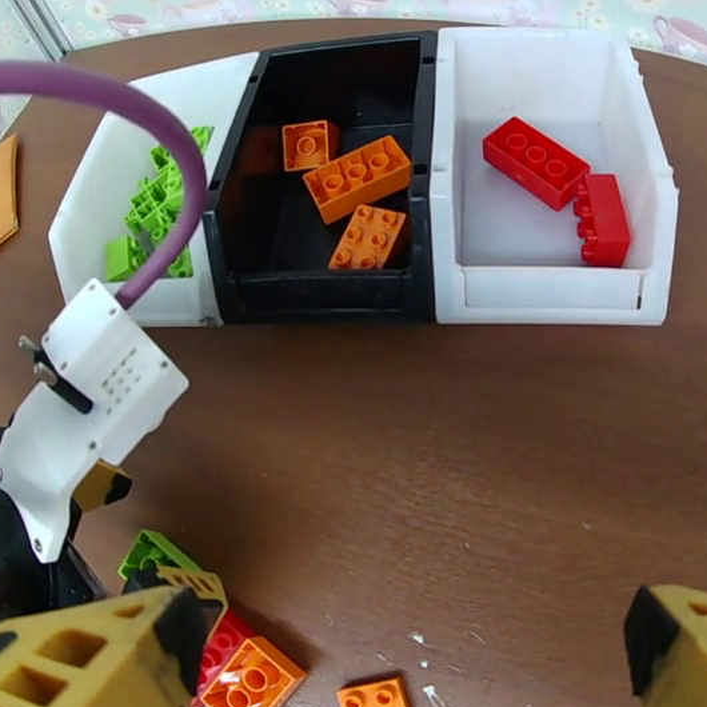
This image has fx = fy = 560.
What is the camera-frame offset (left/right, up/down, forward/back) of the black plastic bin at pixel 368,84 relative to the orange brick at pixel 372,172? (Unit: m)
Answer:
Left: 0.005 m, up: 0.065 m, forward: 0.002 m.
With the gripper fixed, is moving the green lego at pixel 154,550 to the right what it would take to align them? (yes/no)
Answer:
Yes.
Down or up in the picture: which way must the orange brick at pixel 372,172 go to end up at the green lego at pixel 154,550?
Answer:
Down.
